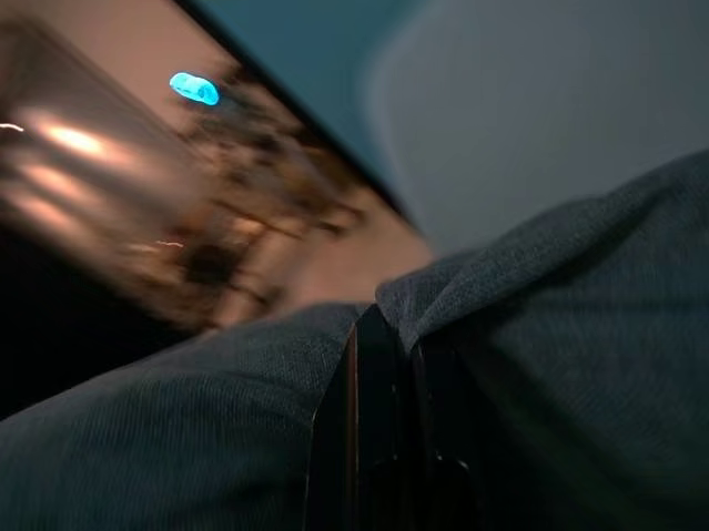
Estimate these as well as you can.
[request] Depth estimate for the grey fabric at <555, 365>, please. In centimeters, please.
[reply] 8.9 cm
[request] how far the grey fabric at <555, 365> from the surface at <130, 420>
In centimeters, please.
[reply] 8.4 cm
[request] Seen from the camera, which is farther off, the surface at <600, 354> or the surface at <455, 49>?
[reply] the surface at <455, 49>
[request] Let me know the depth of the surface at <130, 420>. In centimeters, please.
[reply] 8.6 cm
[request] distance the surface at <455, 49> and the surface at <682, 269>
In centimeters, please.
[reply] 40.6 cm
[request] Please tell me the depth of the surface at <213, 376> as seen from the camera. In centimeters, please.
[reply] 9.5 cm
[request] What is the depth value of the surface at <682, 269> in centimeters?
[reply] 8.9 cm
